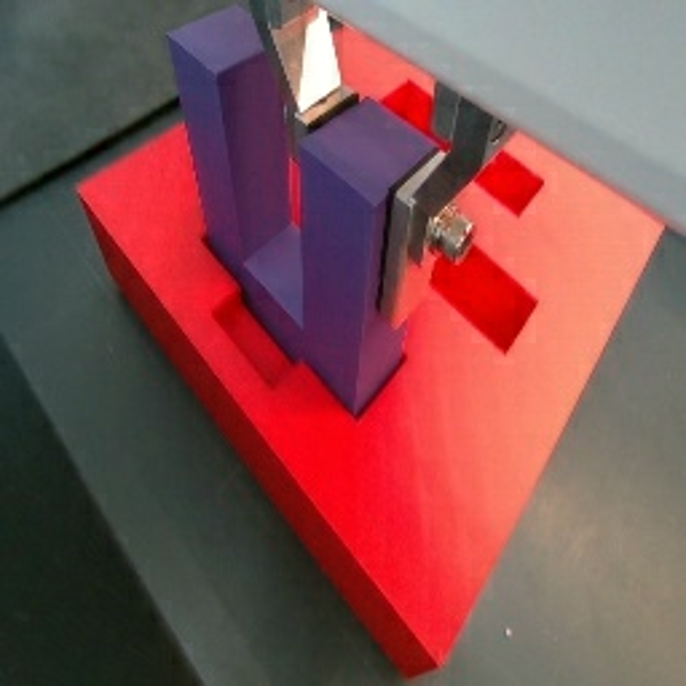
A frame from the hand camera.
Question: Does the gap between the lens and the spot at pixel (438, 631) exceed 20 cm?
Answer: no

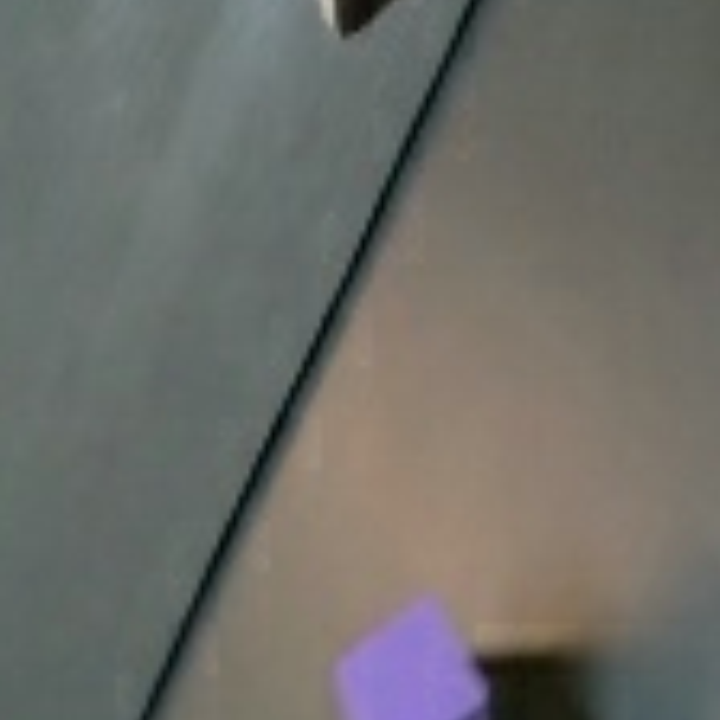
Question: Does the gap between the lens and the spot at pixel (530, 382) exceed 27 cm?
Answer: yes

